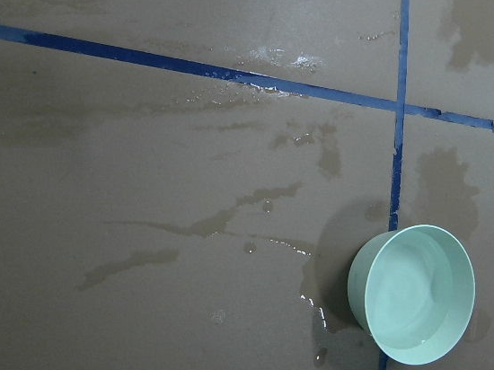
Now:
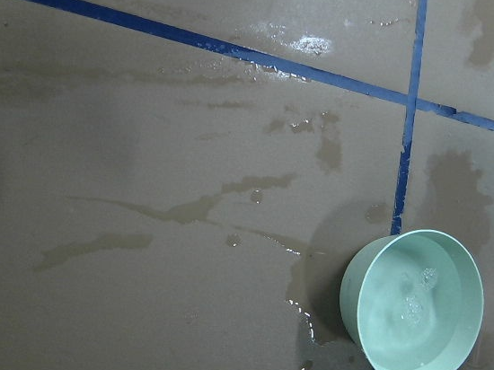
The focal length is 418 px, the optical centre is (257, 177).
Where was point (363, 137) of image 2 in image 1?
[358, 144]
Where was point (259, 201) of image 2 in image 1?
[269, 210]
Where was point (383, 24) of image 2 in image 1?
[370, 38]
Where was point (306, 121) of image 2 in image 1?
[307, 134]
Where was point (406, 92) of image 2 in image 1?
[395, 99]
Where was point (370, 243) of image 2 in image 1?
[371, 240]
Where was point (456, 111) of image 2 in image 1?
[441, 112]
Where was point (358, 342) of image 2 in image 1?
[367, 328]
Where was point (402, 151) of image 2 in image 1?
[395, 153]
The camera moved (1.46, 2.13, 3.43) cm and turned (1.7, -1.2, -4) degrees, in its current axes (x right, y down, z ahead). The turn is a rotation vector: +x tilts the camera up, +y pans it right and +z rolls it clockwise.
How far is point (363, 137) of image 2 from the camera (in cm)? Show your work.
Match in image 1: (358, 144)
Lens distortion: small
Corrected for the turn = (358, 144) rotated by (-1.7, 1.2, 4) degrees = (369, 164)
Parallax in y = 164 - 137 = 27 px
Pixels from centre = 164 - 177 = -13 px
Depth = (focal length * move down - pixels from centre * move ahead) / parallax = (418 * 2.13 - (-13) * 3.43) / 27 = (890.34 - (-44.59)) / 27 = 934.93 / 27 = 34.6 cm
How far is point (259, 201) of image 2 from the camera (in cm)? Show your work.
Match in image 1: (269, 210)
Lens distortion: small
Corrected for the turn = (269, 210) rotated by (-1.7, 1.2, 4) degrees = (275, 224)
Parallax in y = 224 - 201 = 23 px
Pixels from centre = 224 - 177 = 47 px
Depth = (focal length * move down - pixels from centre * move ahead) / parallax = (418 * 2.13 - 47 * 3.43) / 23 = (890.34 - 161.21) / 23 = 729.13 / 23 = 31.7 cm
